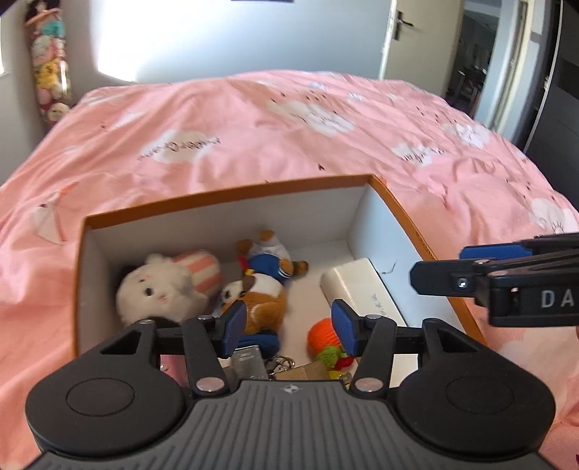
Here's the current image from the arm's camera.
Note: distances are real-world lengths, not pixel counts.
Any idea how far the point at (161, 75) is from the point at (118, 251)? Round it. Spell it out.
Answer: Seventy-two inches
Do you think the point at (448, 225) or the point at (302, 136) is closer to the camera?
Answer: The point at (448, 225)
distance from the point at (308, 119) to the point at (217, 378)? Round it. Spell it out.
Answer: Twenty-seven inches
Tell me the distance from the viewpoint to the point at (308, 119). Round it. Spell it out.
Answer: Twenty-five inches
